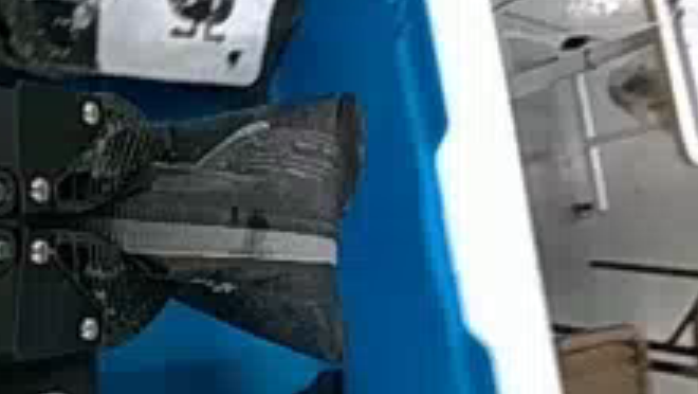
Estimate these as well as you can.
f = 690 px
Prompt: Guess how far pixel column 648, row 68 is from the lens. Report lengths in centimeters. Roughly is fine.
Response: Around 136 cm.

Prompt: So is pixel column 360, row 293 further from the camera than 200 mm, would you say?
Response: Yes.

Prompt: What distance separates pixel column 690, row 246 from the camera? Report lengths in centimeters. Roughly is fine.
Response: It's roughly 286 cm from the lens.

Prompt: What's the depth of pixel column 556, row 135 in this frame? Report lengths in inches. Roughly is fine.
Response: Somewhere near 85 in.

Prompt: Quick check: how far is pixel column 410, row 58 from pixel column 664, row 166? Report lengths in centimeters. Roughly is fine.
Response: That's roughly 285 cm.

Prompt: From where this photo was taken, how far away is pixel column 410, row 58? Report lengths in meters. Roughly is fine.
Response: Close to 0.28 m.

